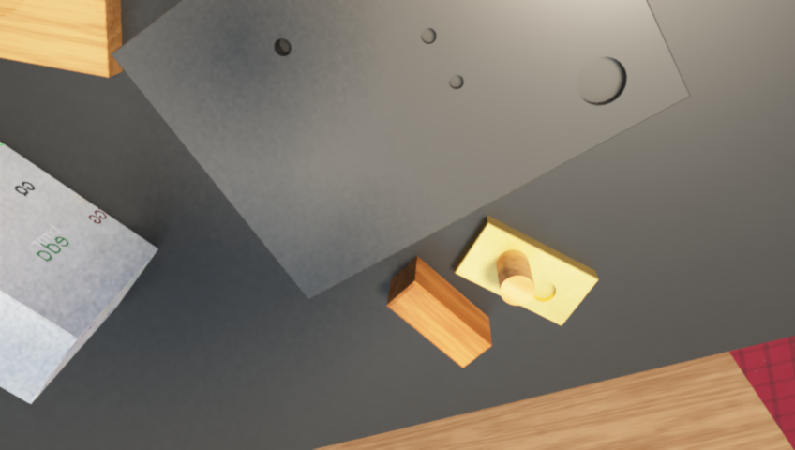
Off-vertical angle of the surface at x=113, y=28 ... 0 degrees
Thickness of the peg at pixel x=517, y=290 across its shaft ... 16 mm
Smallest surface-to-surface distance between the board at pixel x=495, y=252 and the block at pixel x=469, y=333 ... 9 mm
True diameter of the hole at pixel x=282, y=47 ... 7 mm
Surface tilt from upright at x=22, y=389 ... 90 degrees
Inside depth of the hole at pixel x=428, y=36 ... 4 mm
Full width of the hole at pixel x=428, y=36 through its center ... 6 mm
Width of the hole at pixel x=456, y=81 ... 6 mm
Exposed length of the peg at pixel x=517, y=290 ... 25 mm
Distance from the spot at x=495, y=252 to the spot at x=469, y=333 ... 42 mm
